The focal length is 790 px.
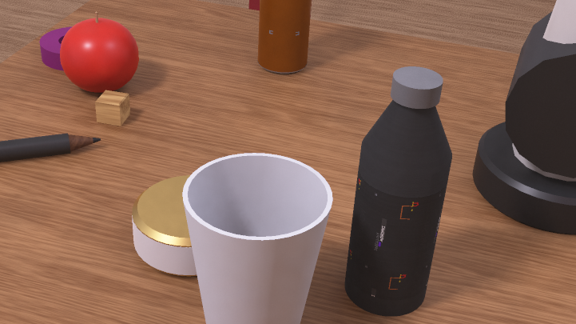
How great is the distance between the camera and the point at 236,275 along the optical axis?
0.459 metres

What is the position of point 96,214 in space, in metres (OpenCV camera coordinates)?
(-0.149, 0.041, 0.619)

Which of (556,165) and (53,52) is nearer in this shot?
(556,165)

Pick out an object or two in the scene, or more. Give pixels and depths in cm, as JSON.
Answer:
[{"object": "cup", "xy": [249, 269], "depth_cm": 45.3}, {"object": "marker", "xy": [13, 150], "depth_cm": 66.5}, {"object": "bottle", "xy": [399, 198], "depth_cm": 48.8}, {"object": "cube", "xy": [113, 108], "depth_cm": 72.2}]

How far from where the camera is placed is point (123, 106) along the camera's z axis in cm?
72.8

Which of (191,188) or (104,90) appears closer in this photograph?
(191,188)

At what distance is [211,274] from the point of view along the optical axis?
470 mm

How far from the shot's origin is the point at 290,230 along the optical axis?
0.525m

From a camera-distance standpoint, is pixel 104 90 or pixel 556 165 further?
pixel 104 90

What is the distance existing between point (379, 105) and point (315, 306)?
0.302 m

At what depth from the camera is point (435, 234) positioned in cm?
52.1

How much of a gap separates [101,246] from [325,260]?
166 millimetres

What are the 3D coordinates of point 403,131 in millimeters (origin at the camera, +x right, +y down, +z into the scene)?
(69, -18, 475)

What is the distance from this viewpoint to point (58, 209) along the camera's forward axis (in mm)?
622

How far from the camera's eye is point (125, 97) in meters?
0.731

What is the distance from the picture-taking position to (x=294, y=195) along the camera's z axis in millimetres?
514

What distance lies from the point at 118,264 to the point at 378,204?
19.9cm

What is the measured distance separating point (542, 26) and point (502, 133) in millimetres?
98
